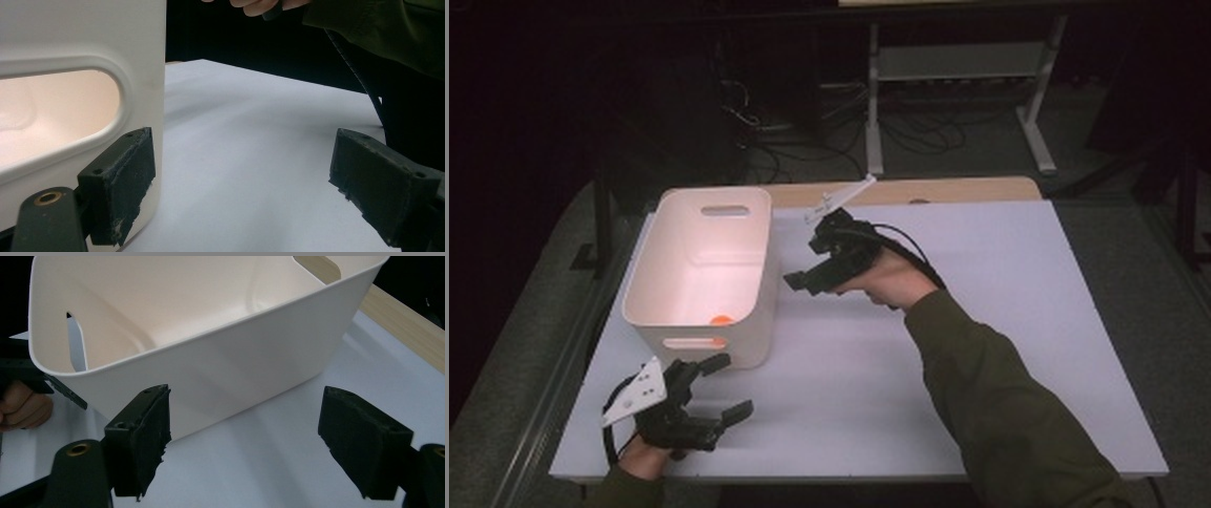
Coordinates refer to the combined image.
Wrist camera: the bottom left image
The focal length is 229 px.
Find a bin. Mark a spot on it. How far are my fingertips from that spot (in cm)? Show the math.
Where the fingertips would meet: at (240, 395), depth: about 11.2 cm
Bin: at (210, 355), depth: about 15.1 cm
Forward = object depth - fingertip depth = 15.1 - 11.2 = 3.9 cm
Right of the fingertips: about -1.7 cm
Down from the fingertips: about -2.4 cm
Straight-line distance = sqrt(forward^2 + right^2 + down^2) = sqrt(3.9^2 + (-1.7)^2 + (-2.4)^2) = 4.9 cm
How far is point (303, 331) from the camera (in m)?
0.177
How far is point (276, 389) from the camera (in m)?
0.253
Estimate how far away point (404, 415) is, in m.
0.249
